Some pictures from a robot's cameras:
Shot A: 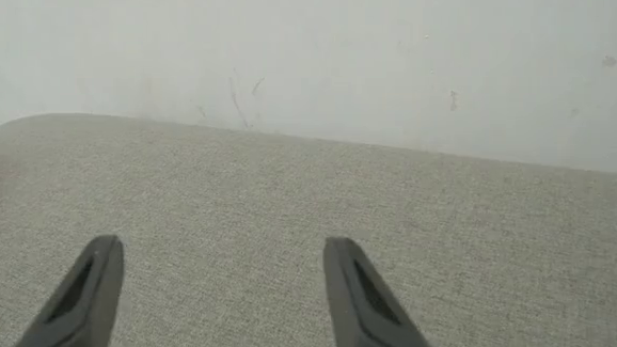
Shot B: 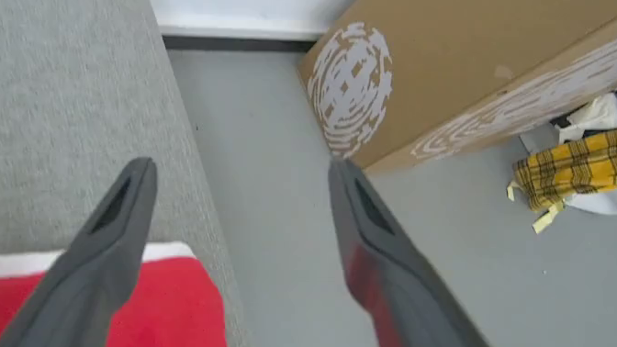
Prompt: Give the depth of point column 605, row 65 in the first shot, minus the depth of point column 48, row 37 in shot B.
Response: 0.232 m.

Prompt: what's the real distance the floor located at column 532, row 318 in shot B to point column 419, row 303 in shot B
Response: Roughly 0.870 m.

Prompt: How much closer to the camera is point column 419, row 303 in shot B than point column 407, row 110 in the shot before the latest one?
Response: 0.505 m.

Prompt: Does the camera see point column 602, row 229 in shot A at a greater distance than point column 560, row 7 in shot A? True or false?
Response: False.

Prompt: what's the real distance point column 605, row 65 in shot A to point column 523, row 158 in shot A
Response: Roughly 0.113 m.

